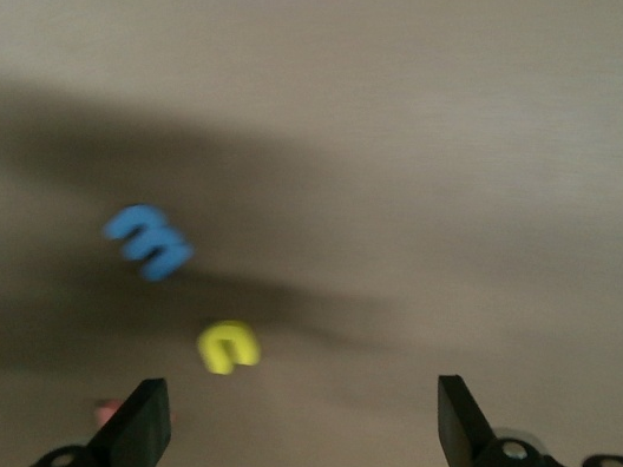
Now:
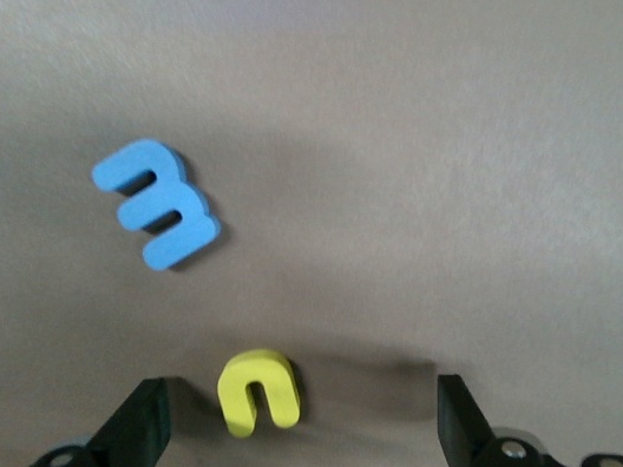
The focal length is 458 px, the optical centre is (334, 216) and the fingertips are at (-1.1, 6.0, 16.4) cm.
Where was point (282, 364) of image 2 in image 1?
[243, 327]
